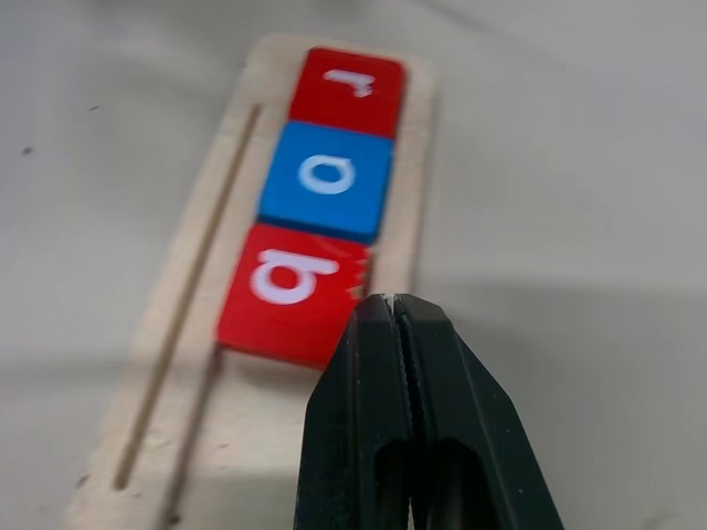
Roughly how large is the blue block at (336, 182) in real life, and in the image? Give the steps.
True size ≈ 3.0 cm
Edges: (269, 169), (385, 192)
Size in the image = √((385 - 269)² + (192 - 169)²) = 118 px
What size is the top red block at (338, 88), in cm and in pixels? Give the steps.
True size ≈ 3.1 cm
Edges: (298, 81), (401, 101)
Size in the image = √((401 - 298)² + (101 - 81)²) = 105 px
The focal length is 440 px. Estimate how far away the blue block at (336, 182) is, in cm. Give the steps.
Depth = focal length · true size / size in the image = 440 · 3.0 / 118 = 11.2 cm
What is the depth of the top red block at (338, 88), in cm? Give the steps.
Depth = focal length · true size / size in the image = 440 · 3.1 / 105 = 13.0 cm
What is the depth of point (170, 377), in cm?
9.8
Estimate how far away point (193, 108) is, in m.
0.133
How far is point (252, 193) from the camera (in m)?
0.118
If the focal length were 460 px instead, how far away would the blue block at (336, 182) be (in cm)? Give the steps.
Depth = focal length · true size / size in the image = 460 · 3.0 / 118 = 11.7 cm
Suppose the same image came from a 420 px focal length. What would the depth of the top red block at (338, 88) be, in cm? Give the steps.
Depth = focal length · true size / size in the image = 420 · 3.1 / 105 = 12.4 cm
